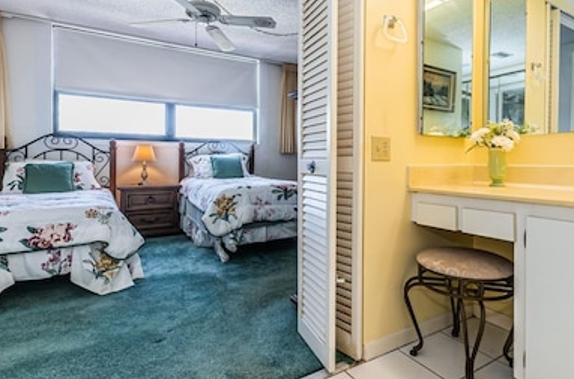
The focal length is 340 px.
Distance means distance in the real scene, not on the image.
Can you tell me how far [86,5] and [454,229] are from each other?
4.08m

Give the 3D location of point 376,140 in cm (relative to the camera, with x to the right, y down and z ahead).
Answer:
(46, -24, 164)

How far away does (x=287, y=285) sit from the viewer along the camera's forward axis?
2.73 metres

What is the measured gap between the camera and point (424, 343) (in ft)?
5.90

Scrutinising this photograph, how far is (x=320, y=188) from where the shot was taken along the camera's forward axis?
5.40 ft

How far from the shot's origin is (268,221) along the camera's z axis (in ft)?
11.8

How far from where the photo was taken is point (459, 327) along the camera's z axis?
1.87 meters

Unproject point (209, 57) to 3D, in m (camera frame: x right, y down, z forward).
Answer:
(-1.04, -1.89, 5.03)

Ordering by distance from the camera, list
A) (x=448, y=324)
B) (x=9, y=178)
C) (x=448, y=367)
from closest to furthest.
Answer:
(x=448, y=367) < (x=448, y=324) < (x=9, y=178)

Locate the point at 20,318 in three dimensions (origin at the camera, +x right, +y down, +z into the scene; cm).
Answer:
(-159, 78, 235)

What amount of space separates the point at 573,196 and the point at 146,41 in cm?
486

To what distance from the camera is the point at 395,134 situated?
1696 mm

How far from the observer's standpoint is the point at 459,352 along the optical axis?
1690mm

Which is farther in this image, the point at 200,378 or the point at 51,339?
the point at 51,339

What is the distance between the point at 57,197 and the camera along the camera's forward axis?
131 inches

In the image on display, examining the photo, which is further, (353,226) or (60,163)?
(60,163)

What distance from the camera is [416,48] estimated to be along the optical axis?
1.73 metres

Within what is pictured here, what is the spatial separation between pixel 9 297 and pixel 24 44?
2.97m

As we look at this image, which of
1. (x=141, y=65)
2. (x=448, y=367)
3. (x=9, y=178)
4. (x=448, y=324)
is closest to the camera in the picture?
(x=448, y=367)

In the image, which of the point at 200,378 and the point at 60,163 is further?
the point at 60,163

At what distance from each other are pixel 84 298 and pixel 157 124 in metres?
2.92

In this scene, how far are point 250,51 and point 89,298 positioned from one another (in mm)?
3727

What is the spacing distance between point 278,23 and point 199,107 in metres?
1.85
